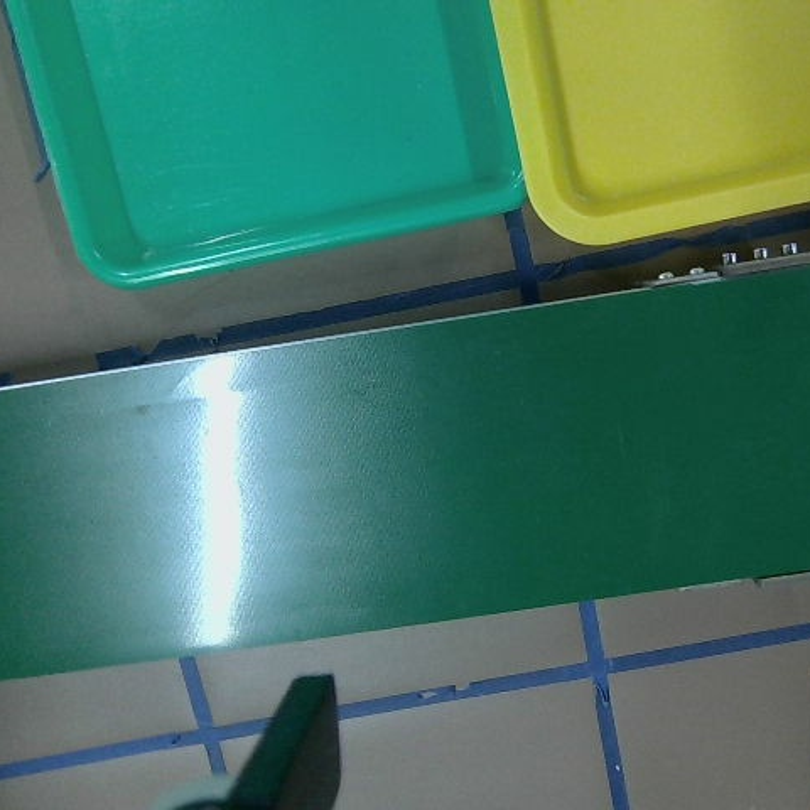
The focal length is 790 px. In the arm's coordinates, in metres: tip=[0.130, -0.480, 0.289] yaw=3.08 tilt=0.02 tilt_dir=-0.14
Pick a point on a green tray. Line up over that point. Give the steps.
Green tray: at (226, 134)
Where the gripper would land: (546, 472)
Error right in the picture ≈ -0.167 m
Error up in the picture ≈ 0.179 m
Picture right, in the arm's axes = (cos(yaw), sin(yaw)) = (cos(3.08), sin(3.08)) = (-0.998, 0.062)
Picture up, in the arm's axes = (-sin(yaw), cos(yaw)) = (-0.062, -0.998)
Move = error right × picture right + error up × picture up = -0.167 × (-0.998, 0.062) + 0.179 × (-0.062, -0.998) = (0.156, -0.189) m
New position = tip + move = (0.130, -0.480) + (0.156, -0.189) = (0.286, -0.669) m
Length of the move = √(0.156² + (-0.189)²) = 0.245 m
Already lined up (within 0.02 m)? 0.245 ≥ 0.02, so no
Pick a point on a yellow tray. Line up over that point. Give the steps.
Yellow tray: at (669, 113)
Where the gripper would land: (546, 472)
Error right in the picture ≈ 0.071 m
Error up in the picture ≈ 0.182 m
Picture right, in the arm's axes = (cos(yaw), sin(yaw)) = (cos(3.08), sin(3.08)) = (-0.998, 0.062)
Picture up, in the arm's axes = (-sin(yaw), cos(yaw)) = (-0.062, -0.998)
Move = error right × picture right + error up × picture up = 0.071 × (-0.998, 0.062) + 0.182 × (-0.062, -0.998) = (-0.082, -0.177) m
New position = tip + move = (0.130, -0.480) + (-0.082, -0.177) = (0.048, -0.657) m
Length of the move = √((-0.082)² + (-0.177)²) = 0.195 m
Already lined up (within 0.02 m)? 0.195 ≥ 0.02, so no
